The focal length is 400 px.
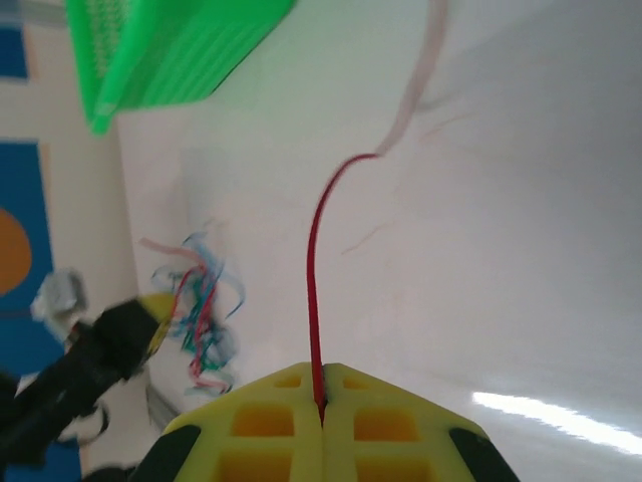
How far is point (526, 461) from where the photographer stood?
148 mm

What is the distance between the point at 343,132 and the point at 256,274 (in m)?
0.151

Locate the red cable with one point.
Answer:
[312,272]

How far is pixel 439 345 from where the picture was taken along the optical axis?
0.175m

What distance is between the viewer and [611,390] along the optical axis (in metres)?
0.122

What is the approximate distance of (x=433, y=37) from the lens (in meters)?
0.160

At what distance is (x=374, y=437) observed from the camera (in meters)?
0.072

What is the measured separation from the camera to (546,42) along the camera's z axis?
0.414 ft

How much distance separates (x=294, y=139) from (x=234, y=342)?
8.38 inches

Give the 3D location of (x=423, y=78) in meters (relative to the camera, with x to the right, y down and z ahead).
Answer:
(0.045, -0.069, 0.167)

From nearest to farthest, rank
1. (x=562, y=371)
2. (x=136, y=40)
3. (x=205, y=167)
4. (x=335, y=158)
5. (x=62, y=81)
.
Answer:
1. (x=562, y=371)
2. (x=136, y=40)
3. (x=335, y=158)
4. (x=205, y=167)
5. (x=62, y=81)

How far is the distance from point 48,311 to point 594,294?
0.446 meters

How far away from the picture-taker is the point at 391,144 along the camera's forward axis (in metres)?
0.186

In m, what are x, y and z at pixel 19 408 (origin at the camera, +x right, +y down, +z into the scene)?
(-0.277, 0.154, 0.361)

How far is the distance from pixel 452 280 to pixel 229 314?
262mm

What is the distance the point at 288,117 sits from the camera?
0.256m

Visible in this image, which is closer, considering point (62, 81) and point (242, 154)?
point (242, 154)

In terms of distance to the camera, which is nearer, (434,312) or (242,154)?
(434,312)
